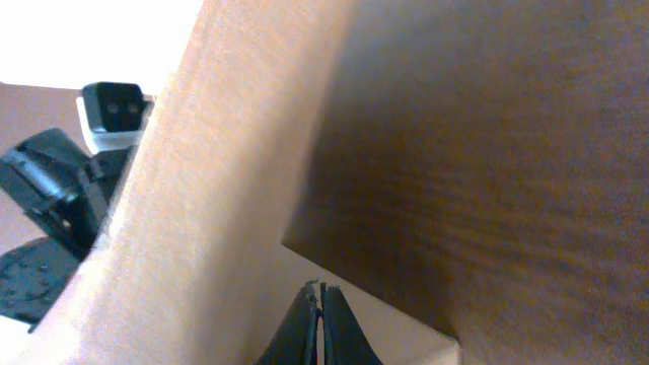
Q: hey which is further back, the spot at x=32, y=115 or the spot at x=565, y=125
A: spot at x=32, y=115
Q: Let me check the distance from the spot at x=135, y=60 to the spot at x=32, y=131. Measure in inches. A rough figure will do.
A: 13
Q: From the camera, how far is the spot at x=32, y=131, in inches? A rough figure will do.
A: 29
